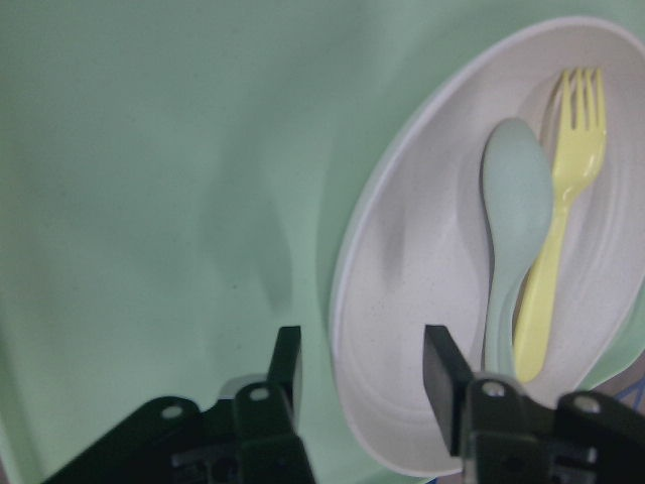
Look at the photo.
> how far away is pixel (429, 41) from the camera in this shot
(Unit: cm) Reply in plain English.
16.9 centimeters from the camera.
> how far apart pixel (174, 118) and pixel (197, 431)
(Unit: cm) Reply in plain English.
Just about 8.4 centimeters.
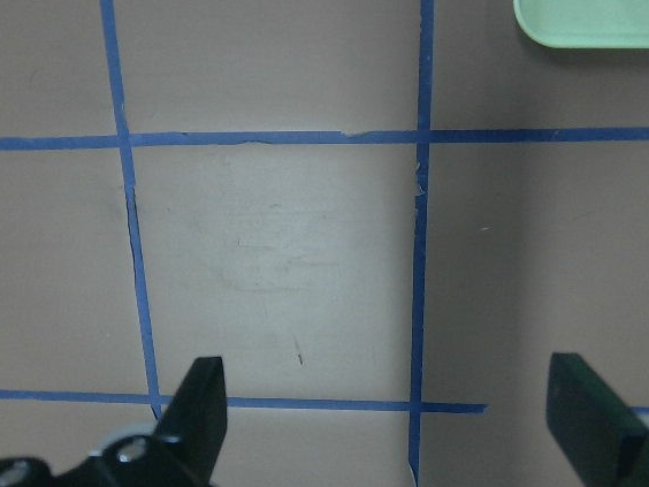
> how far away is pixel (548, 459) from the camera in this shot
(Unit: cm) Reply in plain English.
47.6 centimeters from the camera.
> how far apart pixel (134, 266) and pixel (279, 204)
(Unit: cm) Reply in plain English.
Just about 13.9 centimeters.
